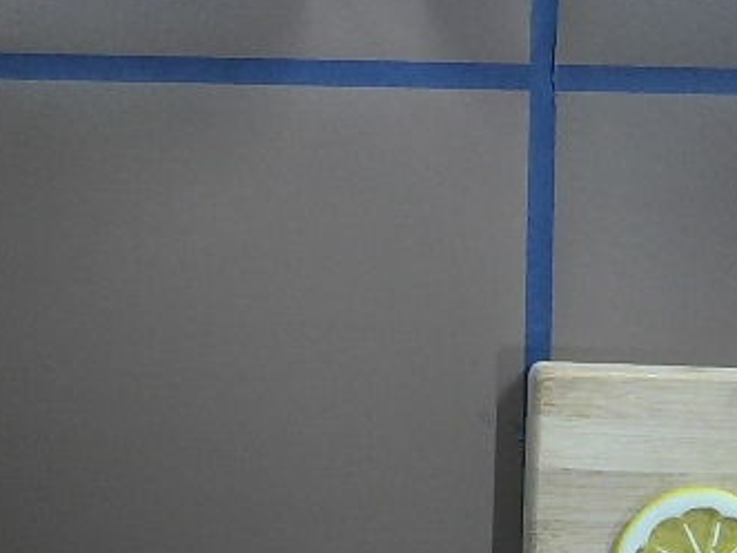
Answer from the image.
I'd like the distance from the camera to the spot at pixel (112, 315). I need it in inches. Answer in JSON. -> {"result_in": 15.3}
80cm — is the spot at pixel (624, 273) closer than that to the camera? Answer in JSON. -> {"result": true}
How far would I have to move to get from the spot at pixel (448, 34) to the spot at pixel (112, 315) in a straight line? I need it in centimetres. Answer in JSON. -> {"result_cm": 16.4}
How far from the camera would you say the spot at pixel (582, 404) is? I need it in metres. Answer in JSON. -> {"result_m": 0.375}
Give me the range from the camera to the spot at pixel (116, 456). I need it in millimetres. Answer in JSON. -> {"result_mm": 390}
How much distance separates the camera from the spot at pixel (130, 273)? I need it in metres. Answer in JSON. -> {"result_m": 0.388}
